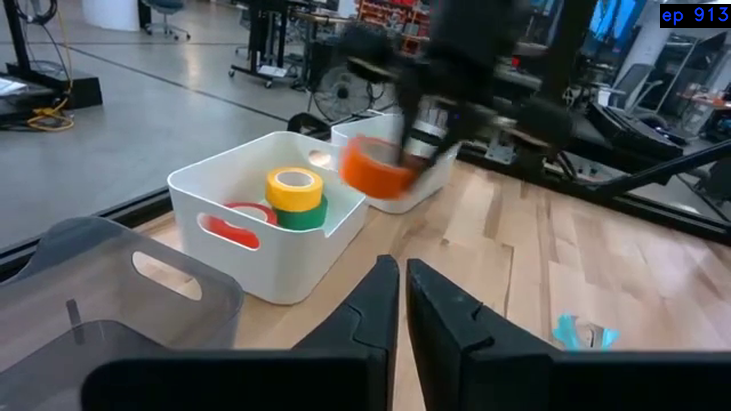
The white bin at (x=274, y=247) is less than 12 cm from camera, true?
no
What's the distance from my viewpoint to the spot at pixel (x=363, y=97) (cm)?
about 337.2 cm
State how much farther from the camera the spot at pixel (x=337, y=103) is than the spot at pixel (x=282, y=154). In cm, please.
about 280.1 cm
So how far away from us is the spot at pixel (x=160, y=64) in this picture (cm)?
about 334.9 cm
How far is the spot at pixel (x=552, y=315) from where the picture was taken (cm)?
about 38.2 cm
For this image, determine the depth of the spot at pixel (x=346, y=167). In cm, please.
about 27.4 cm
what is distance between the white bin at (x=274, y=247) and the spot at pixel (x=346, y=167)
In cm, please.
about 8.3 cm
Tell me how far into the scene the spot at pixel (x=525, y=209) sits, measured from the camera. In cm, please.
about 59.6 cm
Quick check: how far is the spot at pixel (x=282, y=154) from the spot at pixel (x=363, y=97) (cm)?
about 306.6 cm
